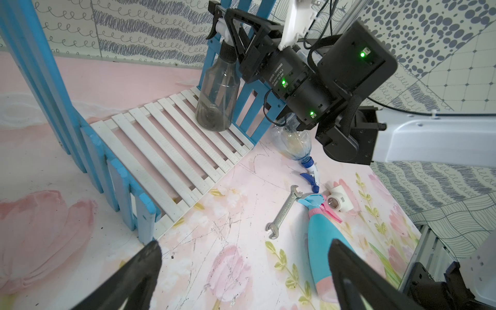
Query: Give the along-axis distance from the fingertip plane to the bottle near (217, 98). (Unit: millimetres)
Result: 275 millimetres.
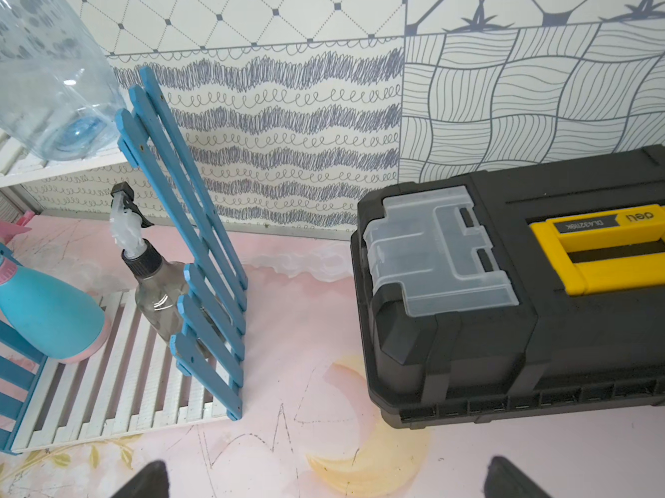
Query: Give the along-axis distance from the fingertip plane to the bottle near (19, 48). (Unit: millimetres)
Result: 183 millimetres.
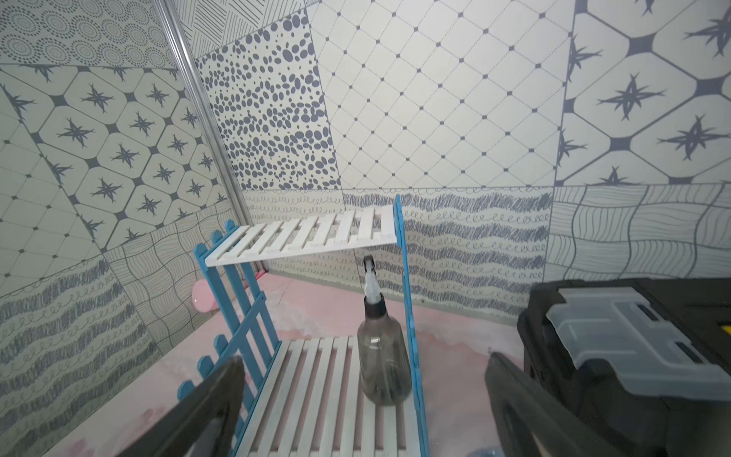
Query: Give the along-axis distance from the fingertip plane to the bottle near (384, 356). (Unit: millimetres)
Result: 191 millimetres.
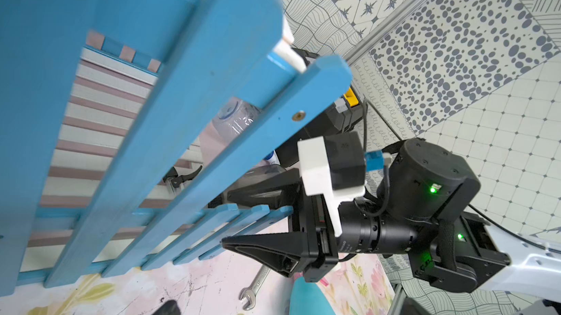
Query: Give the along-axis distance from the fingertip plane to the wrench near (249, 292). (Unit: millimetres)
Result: 182 millimetres.
